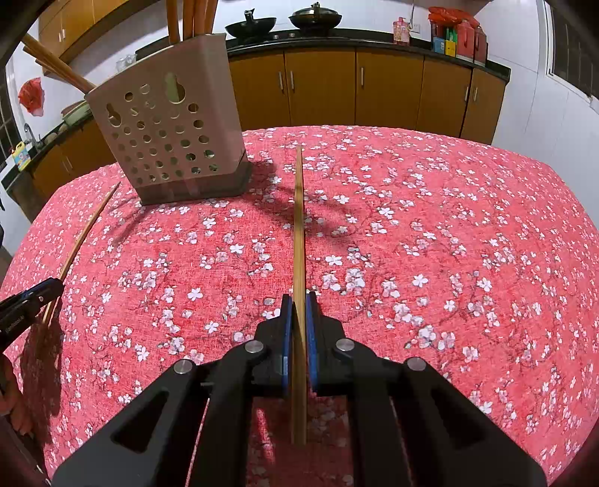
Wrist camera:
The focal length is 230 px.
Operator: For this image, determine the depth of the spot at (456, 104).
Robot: 103.3 cm
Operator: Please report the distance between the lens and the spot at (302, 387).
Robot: 9.9 cm
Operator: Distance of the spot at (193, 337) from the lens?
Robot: 12.0 cm
